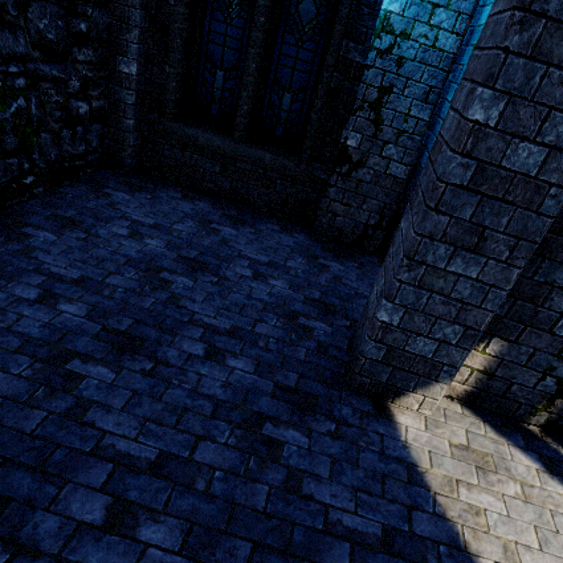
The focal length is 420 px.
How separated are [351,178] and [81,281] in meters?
3.60

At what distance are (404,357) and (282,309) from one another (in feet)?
4.91

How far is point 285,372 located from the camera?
11.9 ft

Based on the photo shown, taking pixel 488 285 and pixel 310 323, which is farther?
pixel 310 323

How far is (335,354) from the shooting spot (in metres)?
4.00

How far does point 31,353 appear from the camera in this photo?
3159 mm

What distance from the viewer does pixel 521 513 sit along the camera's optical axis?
291cm

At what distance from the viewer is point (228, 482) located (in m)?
2.62

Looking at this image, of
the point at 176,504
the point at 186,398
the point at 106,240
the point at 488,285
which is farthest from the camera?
the point at 106,240

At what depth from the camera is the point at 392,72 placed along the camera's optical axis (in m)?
5.13

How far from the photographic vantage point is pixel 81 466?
2502 millimetres

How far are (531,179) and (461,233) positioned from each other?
0.51 metres

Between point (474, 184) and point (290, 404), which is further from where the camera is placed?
point (290, 404)

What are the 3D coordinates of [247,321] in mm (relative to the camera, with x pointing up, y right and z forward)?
(-396, -323, 4114)

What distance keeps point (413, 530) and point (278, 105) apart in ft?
18.1

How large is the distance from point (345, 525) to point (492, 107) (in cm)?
266

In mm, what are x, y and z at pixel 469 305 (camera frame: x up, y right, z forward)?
(-180, 1382, 3032)

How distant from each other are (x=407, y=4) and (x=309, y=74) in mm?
1530

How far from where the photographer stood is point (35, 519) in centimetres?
220

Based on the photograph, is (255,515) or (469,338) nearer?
(255,515)

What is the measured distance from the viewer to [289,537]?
2.41 metres

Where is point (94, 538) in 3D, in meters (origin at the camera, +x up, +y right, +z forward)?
(-1.35, -0.97, 2.19)

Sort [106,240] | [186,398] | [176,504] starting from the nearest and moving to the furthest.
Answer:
[176,504]
[186,398]
[106,240]
